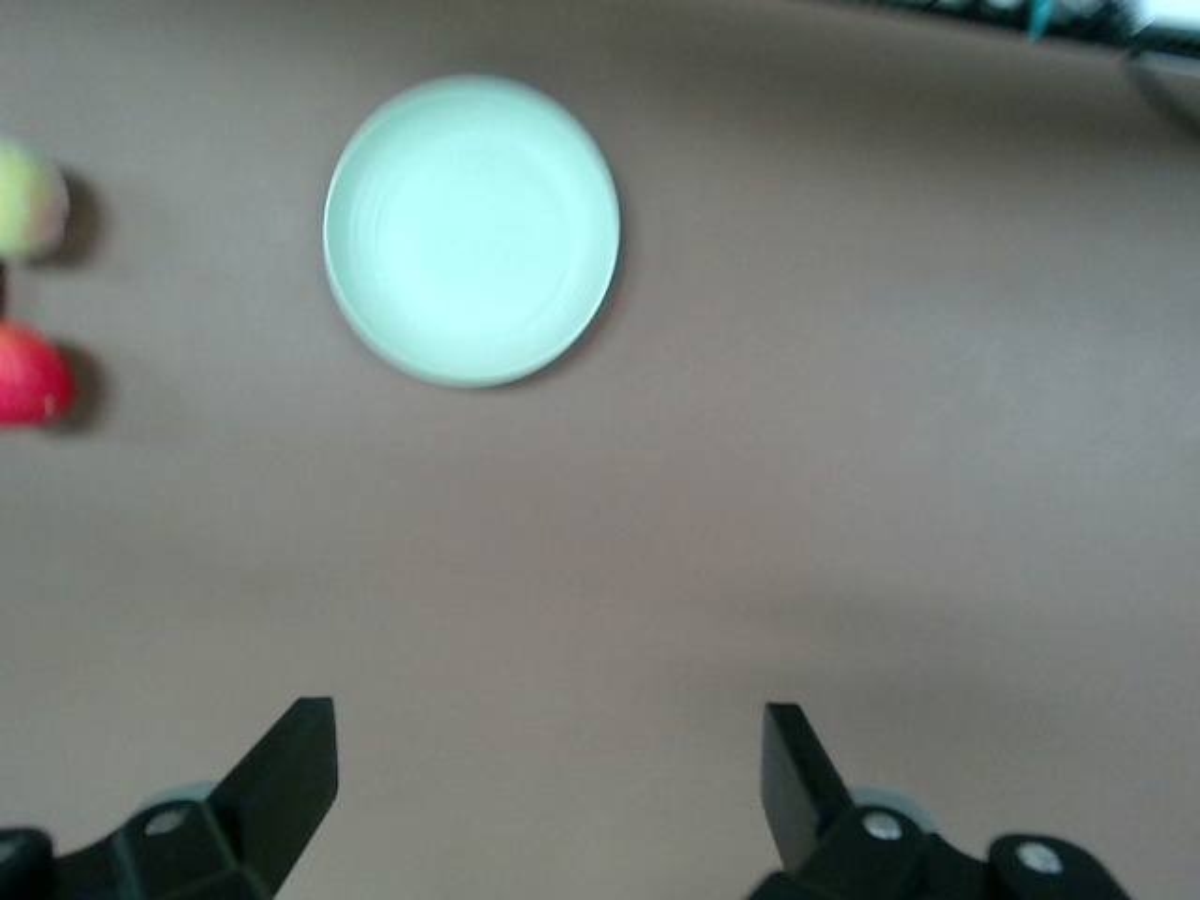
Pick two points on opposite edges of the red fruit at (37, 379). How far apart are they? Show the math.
True size ~ 6.9 cm
Opposite edges: (37, 334), (37, 424)
Size in the image = 424 - 334 = 90 px
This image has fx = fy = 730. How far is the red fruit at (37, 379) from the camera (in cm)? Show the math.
Depth = focal length * true size / size in the image = 730 * 6.9 / 90 = 56.0 cm
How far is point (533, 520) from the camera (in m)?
0.597
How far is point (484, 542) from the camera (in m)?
0.599
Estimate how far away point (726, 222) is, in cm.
57.5
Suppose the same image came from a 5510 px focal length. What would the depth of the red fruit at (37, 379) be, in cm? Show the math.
Depth = focal length * true size / size in the image = 5510 * 6.9 / 90 = 422.4 cm
